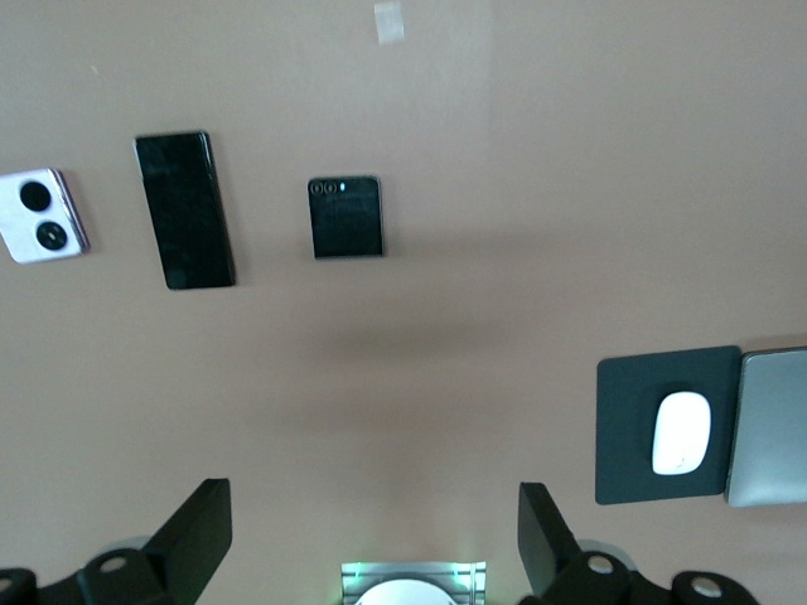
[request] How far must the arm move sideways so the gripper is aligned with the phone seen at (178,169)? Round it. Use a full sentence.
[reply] The sideways correction needed to align the end effector with the phone seen at (178,169) is 22 centimeters left.
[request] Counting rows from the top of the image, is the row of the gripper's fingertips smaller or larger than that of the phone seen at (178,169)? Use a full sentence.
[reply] The row number is larger for the gripper's fingertips.
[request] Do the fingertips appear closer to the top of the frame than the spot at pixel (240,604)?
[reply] Yes.
